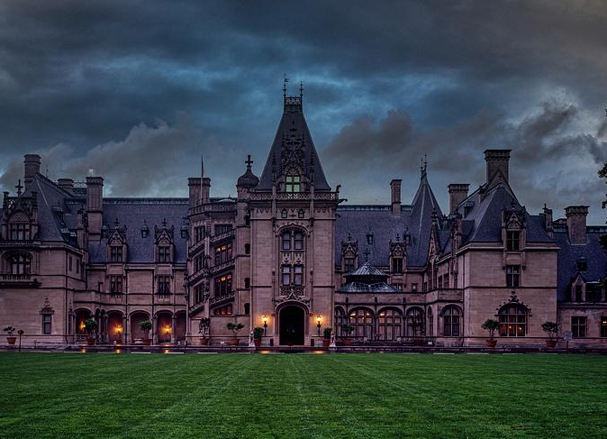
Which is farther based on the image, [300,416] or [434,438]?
[300,416]

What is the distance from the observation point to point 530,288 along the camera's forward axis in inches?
3017

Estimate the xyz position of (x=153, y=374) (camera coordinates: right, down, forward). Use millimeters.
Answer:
(-6256, 6461, 33406)

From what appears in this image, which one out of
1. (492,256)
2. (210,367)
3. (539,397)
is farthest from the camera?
(492,256)

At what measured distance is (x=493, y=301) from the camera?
76.1 meters

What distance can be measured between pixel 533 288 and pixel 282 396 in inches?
2232

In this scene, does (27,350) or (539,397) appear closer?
(539,397)

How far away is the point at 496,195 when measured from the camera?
258 feet

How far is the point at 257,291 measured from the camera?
262 ft

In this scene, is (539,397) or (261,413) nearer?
(261,413)

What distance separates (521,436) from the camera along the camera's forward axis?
16905 mm

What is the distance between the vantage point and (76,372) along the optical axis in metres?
34.5

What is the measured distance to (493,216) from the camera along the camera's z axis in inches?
3052

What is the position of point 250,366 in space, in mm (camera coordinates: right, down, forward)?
(-2676, 7442, 40775)

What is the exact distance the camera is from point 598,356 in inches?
2247

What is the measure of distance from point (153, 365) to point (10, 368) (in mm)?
6867

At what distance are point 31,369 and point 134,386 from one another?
12.0 m

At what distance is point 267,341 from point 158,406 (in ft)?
189

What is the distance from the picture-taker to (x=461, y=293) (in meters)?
78.7

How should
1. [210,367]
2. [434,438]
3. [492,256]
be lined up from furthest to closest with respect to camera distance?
[492,256] > [210,367] > [434,438]

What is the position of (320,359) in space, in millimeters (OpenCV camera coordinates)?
(1028, 8688, 50217)

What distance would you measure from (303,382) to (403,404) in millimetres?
7952

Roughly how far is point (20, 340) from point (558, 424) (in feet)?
204
